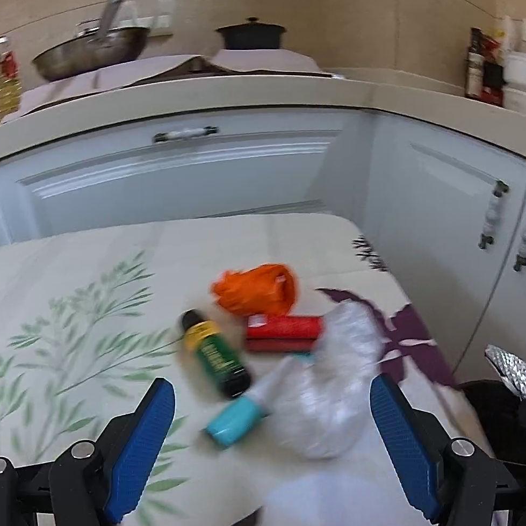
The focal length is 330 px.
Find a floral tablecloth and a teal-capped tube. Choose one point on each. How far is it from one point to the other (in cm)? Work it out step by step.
Floral tablecloth: at (26, 368), depth ≈ 19.7 cm
Teal-capped tube: at (238, 422), depth ≈ 16.3 cm
Offset in the image plane ≈ 17.1 cm
Depth offset = 19.7 − 16.3 = 3.4 cm
Total distance = √(offset in the image plane² + depth offset²) = √(17.1² + 3.4²) = 17.4 cm
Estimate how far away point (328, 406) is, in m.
0.147
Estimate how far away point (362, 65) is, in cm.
74.2
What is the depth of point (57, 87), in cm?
49.8
